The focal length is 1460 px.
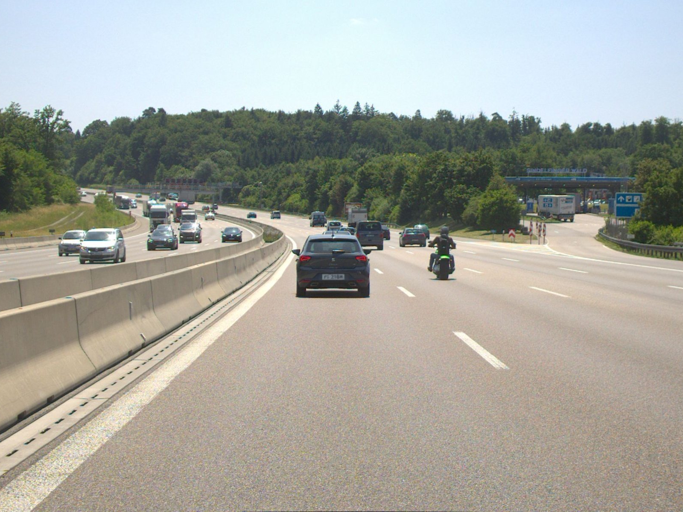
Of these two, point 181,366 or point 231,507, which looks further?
point 181,366

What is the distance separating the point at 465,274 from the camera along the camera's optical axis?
43.5 m

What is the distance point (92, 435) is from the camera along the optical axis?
37.3ft

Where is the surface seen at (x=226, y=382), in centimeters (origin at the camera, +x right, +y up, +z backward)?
(-121, -133, -1547)

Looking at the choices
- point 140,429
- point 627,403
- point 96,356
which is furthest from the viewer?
point 96,356

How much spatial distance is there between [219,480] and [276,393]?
5141mm

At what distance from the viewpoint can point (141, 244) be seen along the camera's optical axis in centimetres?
7089

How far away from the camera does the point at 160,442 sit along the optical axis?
36.1 feet

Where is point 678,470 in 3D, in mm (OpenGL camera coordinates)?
(2216, -1405, -9616)

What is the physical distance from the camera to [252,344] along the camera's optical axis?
2066 centimetres

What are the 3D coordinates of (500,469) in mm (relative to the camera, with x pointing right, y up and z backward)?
(1051, -1405, -9685)

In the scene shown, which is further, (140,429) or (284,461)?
(140,429)

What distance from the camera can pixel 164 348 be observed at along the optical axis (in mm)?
19585

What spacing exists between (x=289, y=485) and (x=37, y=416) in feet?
11.5

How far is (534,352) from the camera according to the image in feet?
63.5

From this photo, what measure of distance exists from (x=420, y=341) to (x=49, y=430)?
10.1 metres

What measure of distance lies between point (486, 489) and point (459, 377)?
707 centimetres

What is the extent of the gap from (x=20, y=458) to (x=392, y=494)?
293 cm

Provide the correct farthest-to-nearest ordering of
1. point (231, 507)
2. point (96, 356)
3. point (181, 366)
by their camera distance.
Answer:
point (181, 366)
point (96, 356)
point (231, 507)

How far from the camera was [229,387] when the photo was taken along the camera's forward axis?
14976 mm

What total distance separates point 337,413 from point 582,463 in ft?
10.5

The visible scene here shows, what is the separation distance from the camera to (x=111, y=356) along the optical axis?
52.2 ft

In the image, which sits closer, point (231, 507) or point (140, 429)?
point (231, 507)
